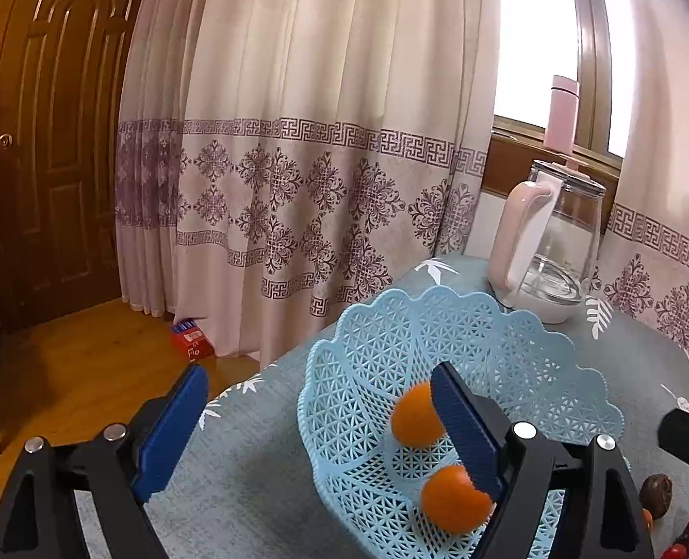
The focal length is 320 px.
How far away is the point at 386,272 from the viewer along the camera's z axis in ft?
2.187

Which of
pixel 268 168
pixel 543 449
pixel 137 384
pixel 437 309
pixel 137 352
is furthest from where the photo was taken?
pixel 137 352

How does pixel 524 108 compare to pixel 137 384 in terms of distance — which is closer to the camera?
pixel 524 108

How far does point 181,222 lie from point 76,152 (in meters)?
0.745

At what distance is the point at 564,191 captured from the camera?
0.984ft

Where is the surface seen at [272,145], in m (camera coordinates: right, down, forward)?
(-0.199, -0.381, 0.825)

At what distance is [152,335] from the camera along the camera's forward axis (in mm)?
1237

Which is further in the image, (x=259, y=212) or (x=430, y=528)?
(x=259, y=212)

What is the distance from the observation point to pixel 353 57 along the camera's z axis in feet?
1.774

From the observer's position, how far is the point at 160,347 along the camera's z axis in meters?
1.181

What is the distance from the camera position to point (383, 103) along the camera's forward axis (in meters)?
0.585

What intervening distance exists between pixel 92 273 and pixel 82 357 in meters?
0.476

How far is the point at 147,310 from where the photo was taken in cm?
130.3

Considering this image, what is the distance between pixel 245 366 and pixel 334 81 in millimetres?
977

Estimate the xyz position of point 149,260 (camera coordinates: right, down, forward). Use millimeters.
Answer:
(-827, -84, 1174)

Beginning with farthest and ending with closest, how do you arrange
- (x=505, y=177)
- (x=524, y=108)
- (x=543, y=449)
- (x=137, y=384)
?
1. (x=137, y=384)
2. (x=524, y=108)
3. (x=505, y=177)
4. (x=543, y=449)

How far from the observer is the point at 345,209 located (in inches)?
26.89

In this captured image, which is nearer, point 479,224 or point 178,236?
point 479,224

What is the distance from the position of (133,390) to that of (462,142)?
128.5 centimetres

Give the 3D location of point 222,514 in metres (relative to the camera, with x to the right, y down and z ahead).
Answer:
(-0.058, 0.117, 0.117)

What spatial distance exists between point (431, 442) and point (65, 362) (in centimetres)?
149.4

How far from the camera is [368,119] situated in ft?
1.994

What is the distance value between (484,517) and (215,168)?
1.109m
